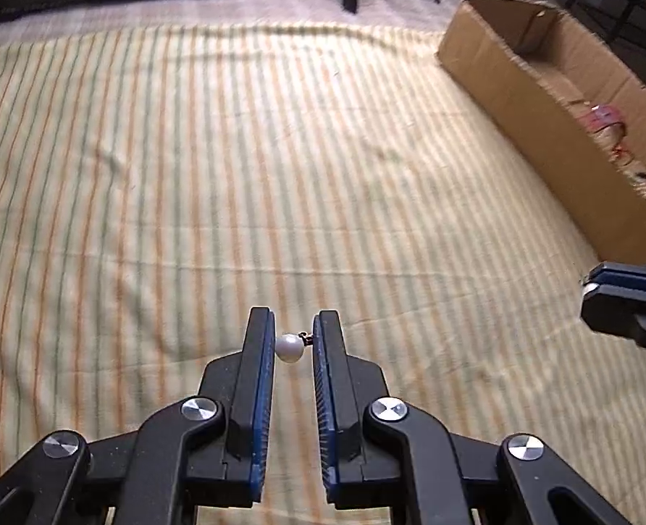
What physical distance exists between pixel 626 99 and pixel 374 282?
1.117 feet

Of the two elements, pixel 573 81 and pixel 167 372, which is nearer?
pixel 167 372

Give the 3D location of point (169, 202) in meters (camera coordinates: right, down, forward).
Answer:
(-0.078, -0.030, 0.218)

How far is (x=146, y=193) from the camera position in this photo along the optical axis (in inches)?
8.54

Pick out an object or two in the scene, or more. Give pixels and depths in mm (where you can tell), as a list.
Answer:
- small pearl earring (288, 347)
- striped sheet (70, 202): 202 mm

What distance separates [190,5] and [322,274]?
0.882ft

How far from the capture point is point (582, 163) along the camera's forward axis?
0.256 metres

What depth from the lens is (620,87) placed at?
1.131ft

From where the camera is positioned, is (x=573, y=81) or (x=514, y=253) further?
(x=573, y=81)

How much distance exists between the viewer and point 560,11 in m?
0.362

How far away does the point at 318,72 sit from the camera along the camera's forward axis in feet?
0.984

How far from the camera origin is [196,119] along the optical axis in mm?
252

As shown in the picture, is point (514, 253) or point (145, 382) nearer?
point (145, 382)

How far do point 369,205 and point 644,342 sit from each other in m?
0.163

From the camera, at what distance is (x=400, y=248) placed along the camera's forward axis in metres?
0.237

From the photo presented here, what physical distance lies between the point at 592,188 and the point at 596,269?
14.0cm

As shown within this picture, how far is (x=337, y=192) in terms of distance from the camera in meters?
0.247

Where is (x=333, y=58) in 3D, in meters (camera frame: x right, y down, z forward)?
(0.010, -0.153, 0.312)
